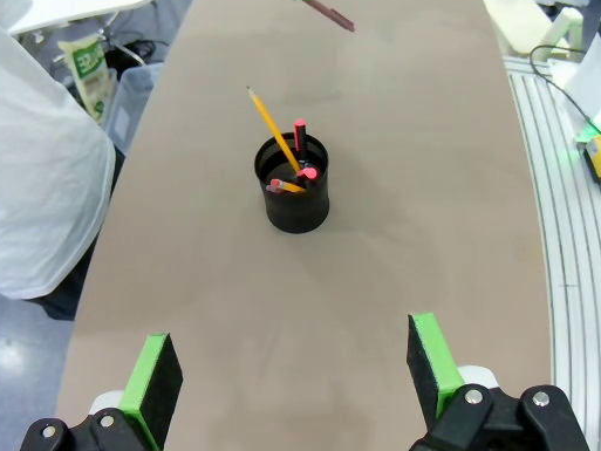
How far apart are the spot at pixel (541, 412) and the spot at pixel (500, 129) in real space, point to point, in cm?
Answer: 59.2
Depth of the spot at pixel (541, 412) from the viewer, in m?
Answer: 0.084
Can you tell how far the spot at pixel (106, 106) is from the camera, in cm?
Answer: 175.4
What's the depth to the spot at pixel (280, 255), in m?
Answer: 0.522
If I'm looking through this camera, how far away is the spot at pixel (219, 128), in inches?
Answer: 24.3
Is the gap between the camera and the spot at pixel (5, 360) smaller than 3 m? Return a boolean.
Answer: True
